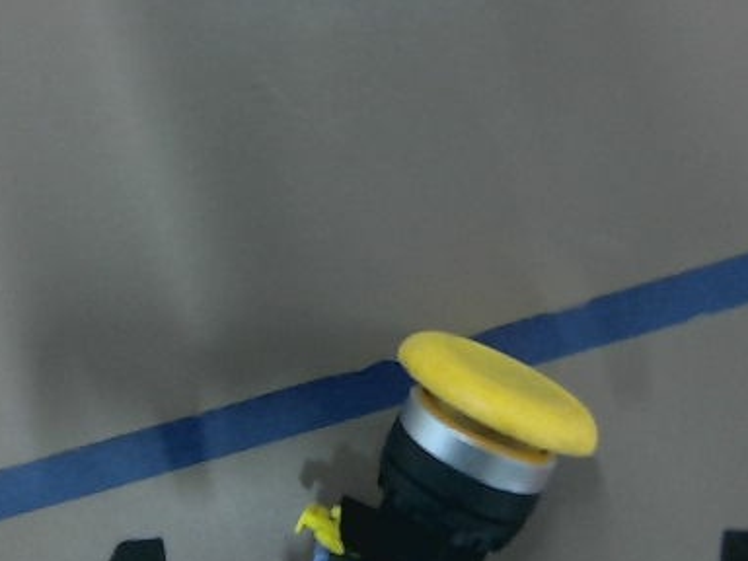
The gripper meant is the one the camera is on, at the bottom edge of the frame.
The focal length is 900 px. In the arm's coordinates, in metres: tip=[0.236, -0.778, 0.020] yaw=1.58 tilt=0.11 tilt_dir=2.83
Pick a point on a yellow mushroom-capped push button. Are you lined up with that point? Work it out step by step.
Yellow mushroom-capped push button: at (474, 378)
Where the gripper would land: (435, 555)
Gap right in the picture ≈ 0.006 m
Gap up in the picture ≈ 0.032 m
Picture right, in the arm's axes = (cos(yaw), sin(yaw)) = (cos(1.58), sin(1.58)) = (-0.009, 1.000)
Picture up, in the arm's axes = (-sin(yaw), cos(yaw)) = (-1.000, -0.009)
Move = gap right * picture right + gap up * picture up = 0.006 * (-0.009, 1.000) + 0.032 * (-1.000, -0.009) = (-0.032, 0.006) m
Goal = tip + move = (0.236, -0.778) + (-0.032, 0.006) = (0.204, -0.772) m
Length of the move = sqrt((-0.032)^2 + 0.006^2) = 0.033 m
Lined up (within 0.02 m)? 0.033 >= 0.02, so no
